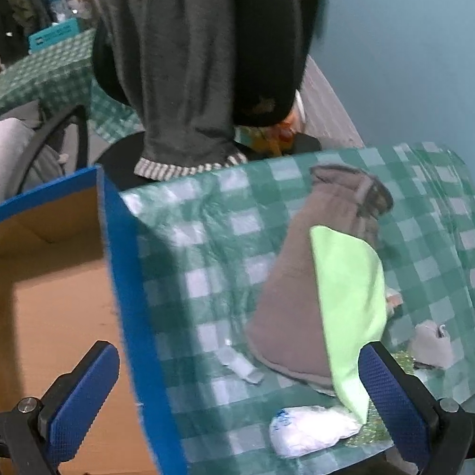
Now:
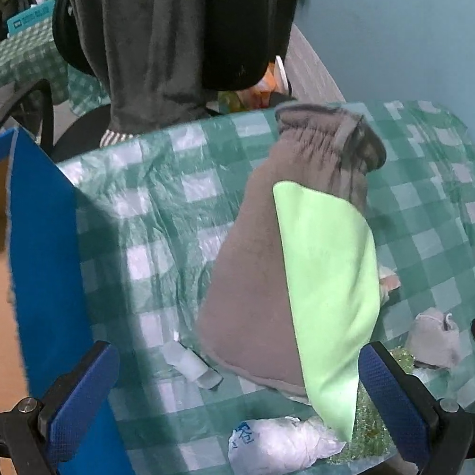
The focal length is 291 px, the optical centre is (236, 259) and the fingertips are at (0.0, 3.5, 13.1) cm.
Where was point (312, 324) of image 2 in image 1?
[337, 331]
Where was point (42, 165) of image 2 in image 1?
[116, 199]
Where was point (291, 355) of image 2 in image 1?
[322, 354]
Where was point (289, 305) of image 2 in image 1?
[321, 316]
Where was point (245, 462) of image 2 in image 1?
[284, 441]
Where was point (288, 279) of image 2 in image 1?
[320, 297]
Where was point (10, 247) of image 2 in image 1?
[111, 270]
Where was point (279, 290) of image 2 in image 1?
[314, 305]
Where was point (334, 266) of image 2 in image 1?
[353, 288]
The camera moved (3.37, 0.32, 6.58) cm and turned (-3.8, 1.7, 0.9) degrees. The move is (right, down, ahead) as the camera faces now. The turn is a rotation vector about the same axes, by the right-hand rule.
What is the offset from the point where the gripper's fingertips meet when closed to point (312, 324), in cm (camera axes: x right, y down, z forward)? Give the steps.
Same point in image 1: (337, 331)
Lens distortion: too large to triangulate
Depth by eye ≈ 17.6 cm
Right of the camera ≈ 4.8 cm
Down from the camera ≈ 4.1 cm
From the fingertips = (right, down, depth) - fingertips = (4.8, 4.1, 17.6) - (0.0, 3.5, 13.1) = (4.8, 0.6, 4.5) cm
Between the fingers? no
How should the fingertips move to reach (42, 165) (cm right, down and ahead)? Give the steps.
Same point in image 1: (116, 199)
Lens distortion: too large to triangulate
Depth by eye ≈ 19.3 cm
Right of the camera ≈ -16.1 cm
Down from the camera ≈ -7.8 cm
From the fingertips = (right, down, depth) - fingertips = (-16.1, -7.8, 19.3) - (0.0, 3.5, 13.1) = (-16.1, -11.3, 6.2) cm
Between the fingers? no
